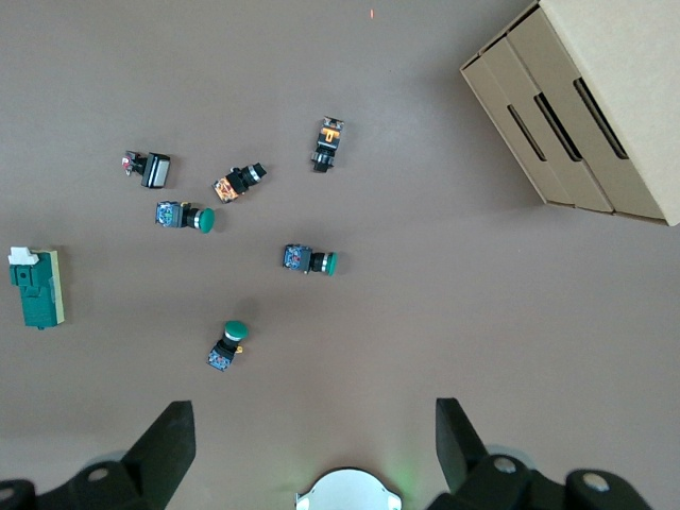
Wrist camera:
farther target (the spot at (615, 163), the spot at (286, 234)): the spot at (286, 234)
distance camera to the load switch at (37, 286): 62 cm
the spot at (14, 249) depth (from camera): 60 cm
